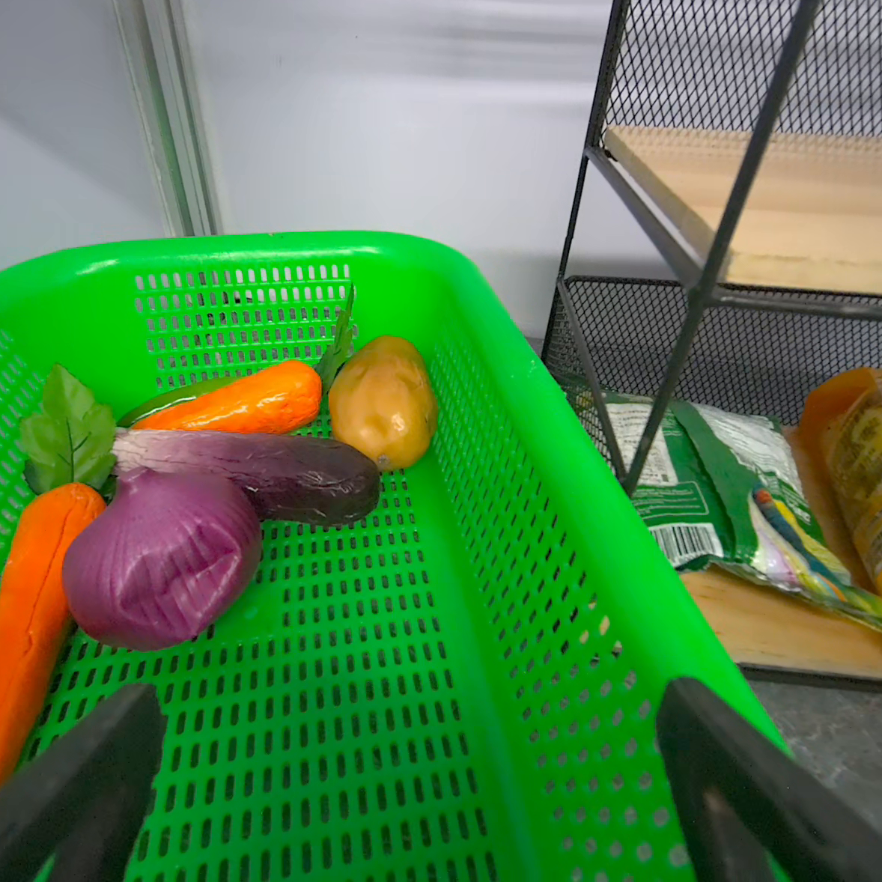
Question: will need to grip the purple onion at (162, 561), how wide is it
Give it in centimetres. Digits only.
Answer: 5.8

